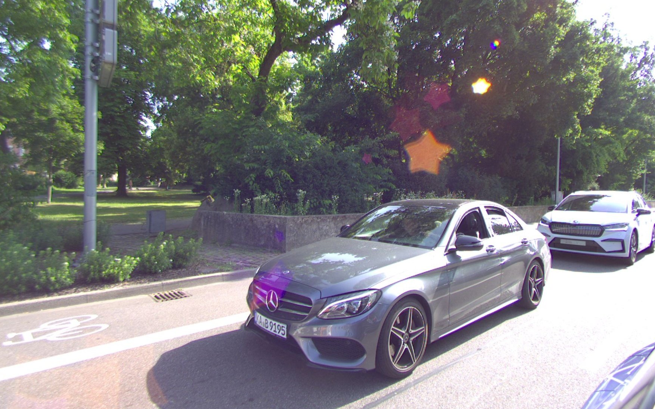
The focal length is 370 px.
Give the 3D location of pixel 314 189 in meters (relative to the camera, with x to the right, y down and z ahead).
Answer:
(-0.36, -0.40, 10.28)

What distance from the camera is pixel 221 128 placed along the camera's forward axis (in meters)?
12.9

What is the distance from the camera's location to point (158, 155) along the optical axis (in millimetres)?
32138

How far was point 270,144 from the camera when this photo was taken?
10.4 meters

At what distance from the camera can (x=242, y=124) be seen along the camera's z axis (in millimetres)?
12045

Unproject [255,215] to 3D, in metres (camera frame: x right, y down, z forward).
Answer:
(-1.69, 0.26, 8.65)

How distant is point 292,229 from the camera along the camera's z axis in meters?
8.46

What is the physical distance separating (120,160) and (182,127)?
17543 mm

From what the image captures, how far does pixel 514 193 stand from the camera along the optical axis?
66.9 feet

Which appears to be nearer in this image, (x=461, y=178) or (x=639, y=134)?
(x=461, y=178)

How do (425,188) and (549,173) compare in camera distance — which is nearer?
(425,188)

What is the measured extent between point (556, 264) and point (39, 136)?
2563 cm

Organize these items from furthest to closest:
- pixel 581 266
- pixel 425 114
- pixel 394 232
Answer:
1. pixel 425 114
2. pixel 581 266
3. pixel 394 232

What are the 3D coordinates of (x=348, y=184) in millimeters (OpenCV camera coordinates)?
(609, -563, 11002)

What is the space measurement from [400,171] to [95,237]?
10.4m

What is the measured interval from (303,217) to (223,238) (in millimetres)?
2069

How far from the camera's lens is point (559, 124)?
55.4ft

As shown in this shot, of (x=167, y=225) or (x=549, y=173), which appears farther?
(x=549, y=173)

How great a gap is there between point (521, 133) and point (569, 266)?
15540 millimetres

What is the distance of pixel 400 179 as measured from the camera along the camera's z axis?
13787mm

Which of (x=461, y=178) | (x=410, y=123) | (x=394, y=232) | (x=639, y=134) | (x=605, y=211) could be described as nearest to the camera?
(x=394, y=232)

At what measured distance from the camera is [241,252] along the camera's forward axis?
26.4 ft

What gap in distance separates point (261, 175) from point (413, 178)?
6463mm
